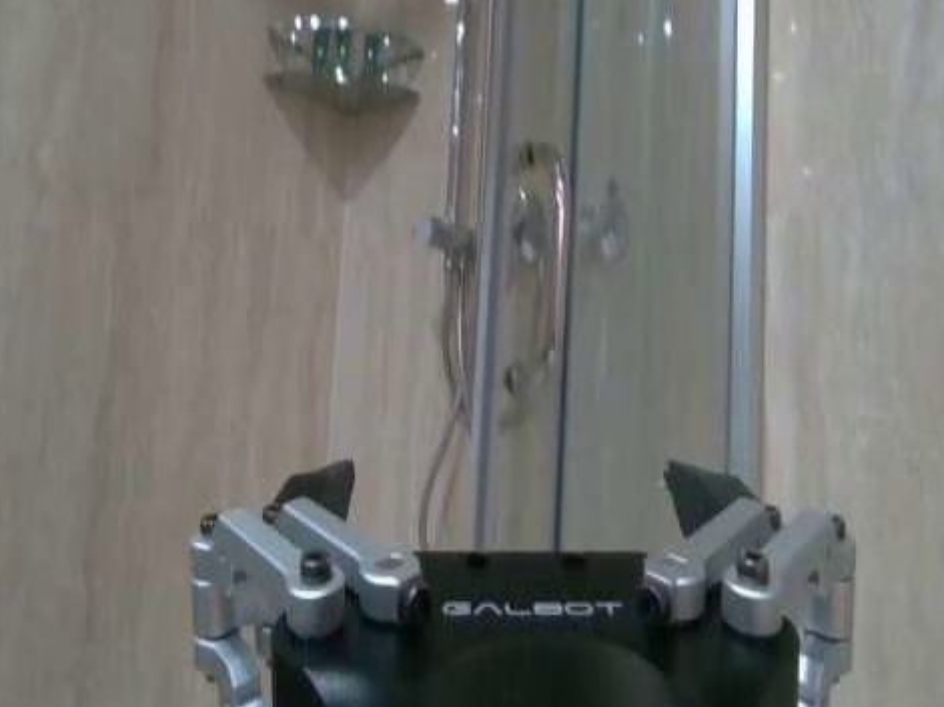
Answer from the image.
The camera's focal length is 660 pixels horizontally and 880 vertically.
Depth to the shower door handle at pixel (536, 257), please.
about 544 millimetres

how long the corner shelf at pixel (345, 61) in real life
about 295 millimetres

